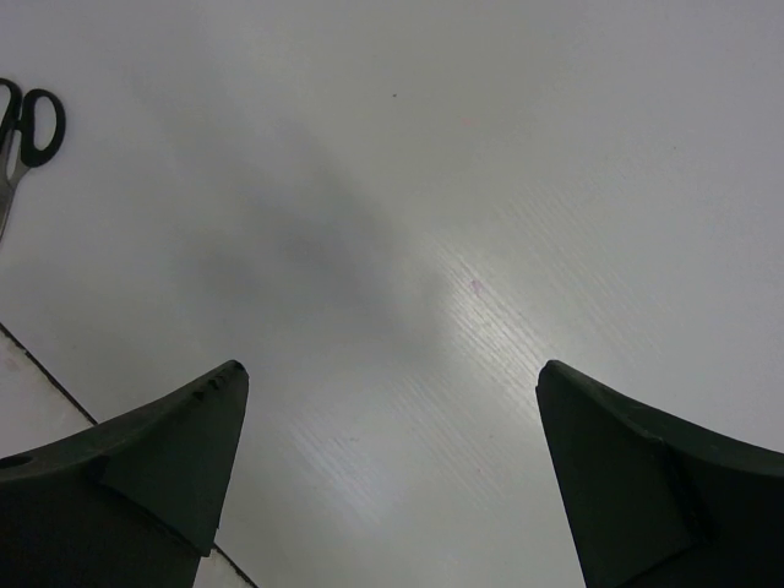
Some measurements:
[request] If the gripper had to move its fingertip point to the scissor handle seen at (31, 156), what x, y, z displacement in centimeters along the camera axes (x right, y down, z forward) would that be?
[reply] (-24.4, -11.8, 17.1)
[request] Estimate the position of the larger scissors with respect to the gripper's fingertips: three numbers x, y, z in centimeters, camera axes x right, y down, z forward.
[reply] (-24.9, -14.5, 16.8)
